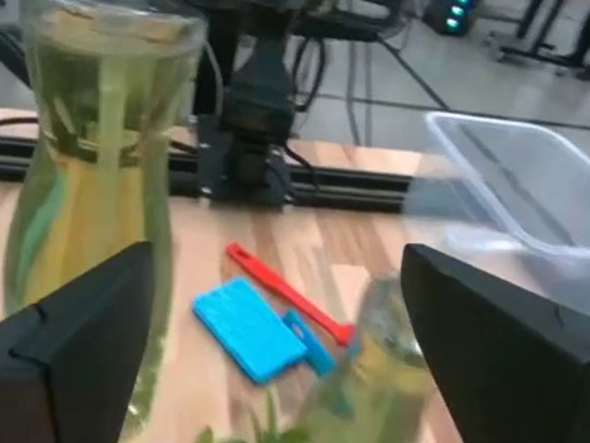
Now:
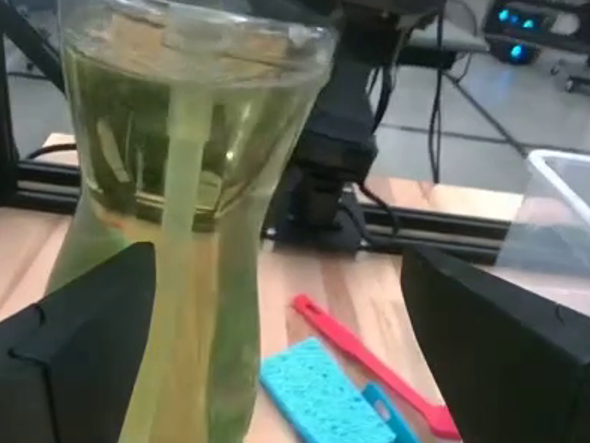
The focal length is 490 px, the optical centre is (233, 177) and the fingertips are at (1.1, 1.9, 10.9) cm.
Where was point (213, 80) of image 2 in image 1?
[126, 52]
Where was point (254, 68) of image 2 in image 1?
[152, 44]
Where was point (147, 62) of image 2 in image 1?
[82, 41]
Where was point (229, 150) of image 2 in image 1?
[140, 102]
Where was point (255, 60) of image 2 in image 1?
[152, 39]
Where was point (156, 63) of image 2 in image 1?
[88, 42]
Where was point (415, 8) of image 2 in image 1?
[273, 2]
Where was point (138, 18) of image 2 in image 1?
[75, 13]
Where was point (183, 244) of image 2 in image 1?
[112, 177]
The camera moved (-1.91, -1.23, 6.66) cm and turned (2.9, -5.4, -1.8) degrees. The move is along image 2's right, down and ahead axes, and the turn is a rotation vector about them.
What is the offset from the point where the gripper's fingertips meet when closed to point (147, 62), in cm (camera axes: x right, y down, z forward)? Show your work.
In image 1: (82, 41)
Lens distortion: too large to triangulate
Depth ≈ 9.5 cm
Right of the camera = (x − centre x) × depth / focal length = (147 − 233) × 9.5 / 490 = -1.7 cm
Down from the camera = (y − centre y) × depth / focal length = (62 − 177) × 9.5 / 490 = -2.2 cm
From the fingertips = (right, down, depth) − fingertips = (-1.7, -2.2, 9.5) − (1.1, 1.9, 10.9) = (-2.8, -4.1, -1.4) cm
Between the fingers? no
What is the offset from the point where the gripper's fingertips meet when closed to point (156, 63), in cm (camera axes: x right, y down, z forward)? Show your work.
In image 1: (88, 42)
Lens distortion: too large to triangulate
Depth ≈ 9.5 cm
Right of the camera = (x − centre x) × depth / focal length = (156 − 233) × 9.5 / 490 = -1.5 cm
Down from the camera = (y − centre y) × depth / focal length = (63 − 177) × 9.5 / 490 = -2.2 cm
From the fingertips = (right, down, depth) − fingertips = (-1.5, -2.2, 9.5) − (1.1, 1.9, 10.9) = (-2.6, -4.1, -1.4) cm
Between the fingers? no
